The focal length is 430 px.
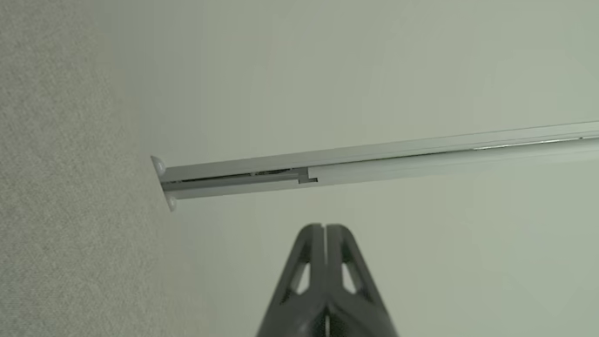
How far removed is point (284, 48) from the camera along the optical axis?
66.5cm

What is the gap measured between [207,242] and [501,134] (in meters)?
0.566

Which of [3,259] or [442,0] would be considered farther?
[442,0]

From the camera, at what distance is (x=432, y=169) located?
0.737m

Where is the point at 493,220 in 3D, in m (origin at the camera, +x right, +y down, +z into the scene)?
(0.362, 0.097, 0.765)

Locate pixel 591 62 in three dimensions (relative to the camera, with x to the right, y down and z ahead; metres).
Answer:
(0.473, -0.174, 0.665)

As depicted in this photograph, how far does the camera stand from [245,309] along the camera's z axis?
89.8 centimetres

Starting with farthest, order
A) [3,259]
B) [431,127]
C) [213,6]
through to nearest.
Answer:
1. [431,127]
2. [213,6]
3. [3,259]

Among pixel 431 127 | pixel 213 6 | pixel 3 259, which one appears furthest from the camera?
pixel 431 127

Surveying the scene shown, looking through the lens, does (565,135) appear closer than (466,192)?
Yes

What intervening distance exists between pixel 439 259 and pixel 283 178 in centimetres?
35.0

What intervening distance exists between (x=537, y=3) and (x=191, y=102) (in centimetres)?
55.4

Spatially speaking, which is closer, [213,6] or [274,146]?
[213,6]

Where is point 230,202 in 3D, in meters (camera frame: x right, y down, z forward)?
(-0.124, 0.063, 0.781)

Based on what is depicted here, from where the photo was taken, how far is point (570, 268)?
80.5 cm

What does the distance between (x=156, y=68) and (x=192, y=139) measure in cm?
12.3

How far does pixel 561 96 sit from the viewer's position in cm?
69.2

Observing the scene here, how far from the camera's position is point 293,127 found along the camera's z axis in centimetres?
72.3

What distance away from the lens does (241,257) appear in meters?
0.835

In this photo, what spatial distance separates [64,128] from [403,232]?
63.0 cm

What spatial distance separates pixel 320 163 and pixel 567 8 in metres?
0.453

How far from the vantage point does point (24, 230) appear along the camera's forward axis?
9.14 inches

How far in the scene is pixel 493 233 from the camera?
0.776 meters
